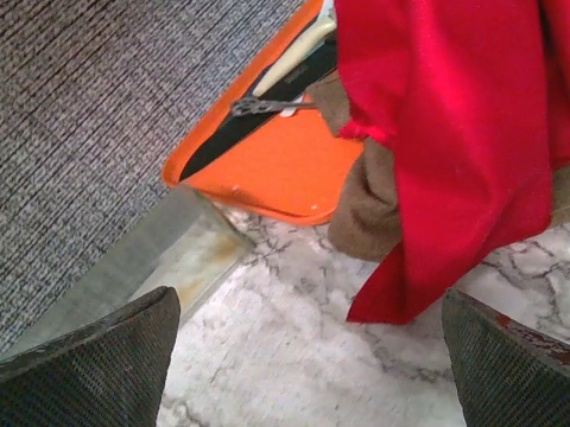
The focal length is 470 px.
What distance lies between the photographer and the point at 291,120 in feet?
1.310

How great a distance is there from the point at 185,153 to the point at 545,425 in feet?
1.318

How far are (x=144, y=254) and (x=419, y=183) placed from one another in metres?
0.213

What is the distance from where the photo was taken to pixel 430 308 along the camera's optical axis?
0.758ft

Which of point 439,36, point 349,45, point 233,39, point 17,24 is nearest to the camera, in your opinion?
point 439,36

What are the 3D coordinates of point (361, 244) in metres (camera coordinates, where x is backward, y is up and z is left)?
(-0.255, -0.017, -0.042)

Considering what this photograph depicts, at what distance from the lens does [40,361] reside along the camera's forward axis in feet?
0.280

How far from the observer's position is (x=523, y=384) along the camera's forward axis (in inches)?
3.48

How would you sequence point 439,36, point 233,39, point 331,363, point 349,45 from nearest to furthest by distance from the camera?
point 439,36
point 331,363
point 349,45
point 233,39

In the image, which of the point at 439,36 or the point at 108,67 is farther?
the point at 108,67

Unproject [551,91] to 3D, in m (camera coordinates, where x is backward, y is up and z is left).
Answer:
(-0.223, 0.060, -0.131)

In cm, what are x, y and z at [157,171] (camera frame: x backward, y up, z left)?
(-43.8, 3.8, 11.7)

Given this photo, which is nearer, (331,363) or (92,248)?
(331,363)

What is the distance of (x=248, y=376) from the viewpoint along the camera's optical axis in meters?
0.259

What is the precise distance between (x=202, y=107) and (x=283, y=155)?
0.424 feet

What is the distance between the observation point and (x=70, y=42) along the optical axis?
1.230ft

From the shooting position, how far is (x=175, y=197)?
0.330 metres

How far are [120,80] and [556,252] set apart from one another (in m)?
0.353

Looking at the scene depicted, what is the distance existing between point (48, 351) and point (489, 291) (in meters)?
0.197

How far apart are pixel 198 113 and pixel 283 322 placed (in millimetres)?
258

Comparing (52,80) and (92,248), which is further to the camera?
(92,248)

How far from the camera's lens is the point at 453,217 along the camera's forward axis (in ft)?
0.681

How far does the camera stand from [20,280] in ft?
1.260
